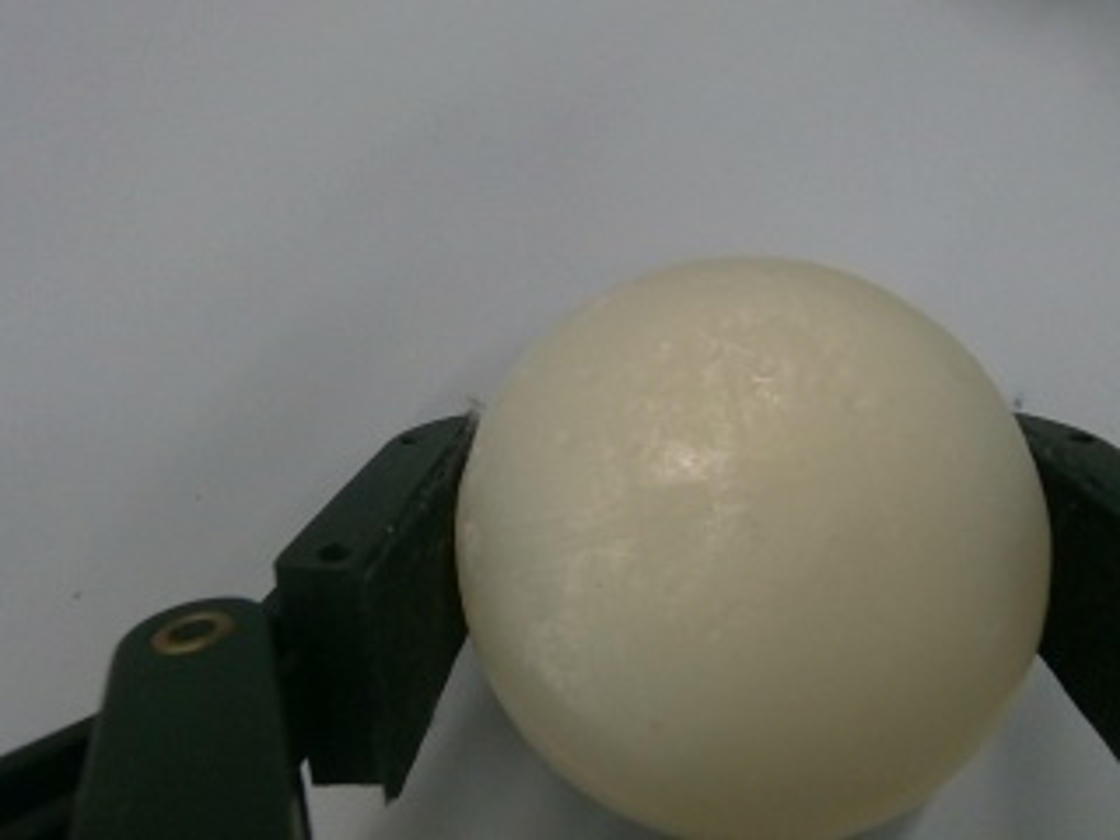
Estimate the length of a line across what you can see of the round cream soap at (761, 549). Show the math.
True size ≈ 6.0 cm
Edge pixels: (460, 549), (1048, 549)
Size in pixels = 1048 − 460 = 588 px
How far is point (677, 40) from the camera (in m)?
0.153
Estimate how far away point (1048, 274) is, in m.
0.132
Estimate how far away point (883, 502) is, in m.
0.071
